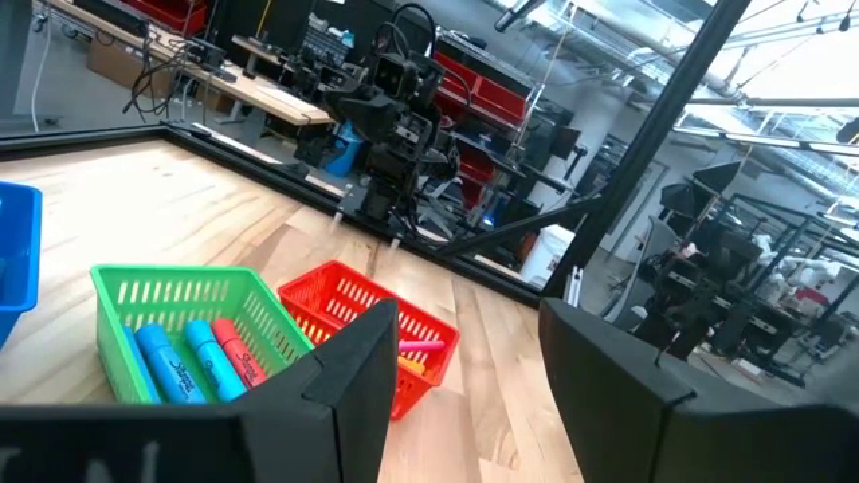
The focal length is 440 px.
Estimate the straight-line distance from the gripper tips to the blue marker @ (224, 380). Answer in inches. 9.7 inches, roughly.
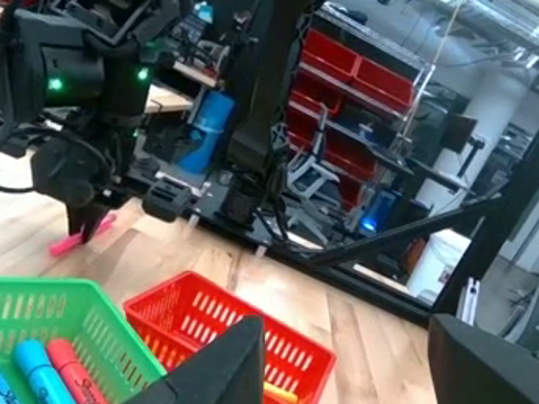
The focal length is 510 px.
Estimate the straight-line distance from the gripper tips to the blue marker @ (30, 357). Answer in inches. 11.1 inches, roughly.
